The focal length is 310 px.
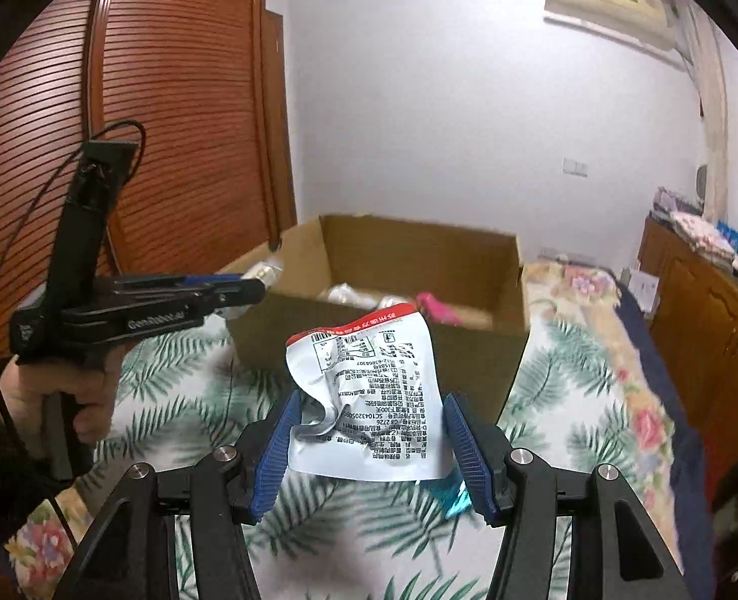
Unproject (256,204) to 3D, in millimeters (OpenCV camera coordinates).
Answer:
(-456, -390, 1167)

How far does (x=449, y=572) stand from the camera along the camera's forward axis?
154mm

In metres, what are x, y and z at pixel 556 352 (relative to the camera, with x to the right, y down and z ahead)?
(0.252, 0.067, 0.358)

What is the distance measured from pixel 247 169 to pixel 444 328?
1.131 meters

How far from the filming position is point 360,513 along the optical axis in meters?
0.205

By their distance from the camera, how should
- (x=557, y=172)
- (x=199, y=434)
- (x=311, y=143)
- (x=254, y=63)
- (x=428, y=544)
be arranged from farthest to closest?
(x=311, y=143) > (x=557, y=172) > (x=254, y=63) > (x=199, y=434) > (x=428, y=544)

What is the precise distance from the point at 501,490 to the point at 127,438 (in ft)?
1.243

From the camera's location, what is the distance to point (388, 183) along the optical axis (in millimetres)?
2042

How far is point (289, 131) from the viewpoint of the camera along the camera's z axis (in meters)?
2.073

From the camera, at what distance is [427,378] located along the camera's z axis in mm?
111

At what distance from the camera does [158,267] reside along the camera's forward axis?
0.772 m

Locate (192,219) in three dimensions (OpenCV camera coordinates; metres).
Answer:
(-0.573, -0.267, 0.869)

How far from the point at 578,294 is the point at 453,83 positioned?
4.762ft

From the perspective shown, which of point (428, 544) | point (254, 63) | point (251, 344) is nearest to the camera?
point (428, 544)

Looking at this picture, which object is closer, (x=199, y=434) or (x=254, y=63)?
(x=199, y=434)

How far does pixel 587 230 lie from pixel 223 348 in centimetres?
214.9

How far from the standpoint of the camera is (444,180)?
1893mm

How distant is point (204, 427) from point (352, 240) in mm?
344

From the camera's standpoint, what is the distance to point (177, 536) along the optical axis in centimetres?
16.5

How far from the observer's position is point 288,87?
188.5 cm

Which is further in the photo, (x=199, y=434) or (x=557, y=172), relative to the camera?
(x=557, y=172)

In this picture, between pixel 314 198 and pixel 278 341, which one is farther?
pixel 314 198

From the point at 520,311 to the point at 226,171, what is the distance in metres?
1.085
